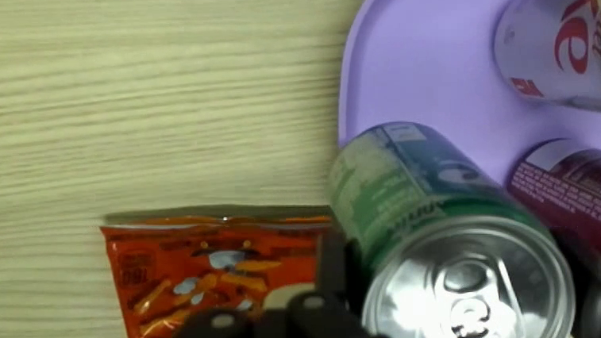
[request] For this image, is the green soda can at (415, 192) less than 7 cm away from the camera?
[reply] no
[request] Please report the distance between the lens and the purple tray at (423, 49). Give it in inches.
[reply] The range from the camera to the purple tray at (423, 49) is 11.3 in.
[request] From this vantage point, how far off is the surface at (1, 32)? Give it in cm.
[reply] In this image, the depth of the surface at (1, 32) is roughly 27.0 cm.
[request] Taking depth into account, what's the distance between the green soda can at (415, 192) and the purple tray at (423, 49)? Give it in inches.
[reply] From the green soda can at (415, 192) to the purple tray at (423, 49) it is 6.0 in.
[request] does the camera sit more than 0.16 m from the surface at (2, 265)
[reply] yes
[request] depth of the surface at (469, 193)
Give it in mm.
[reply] The z-distance from the camera to the surface at (469, 193) is 145 mm.
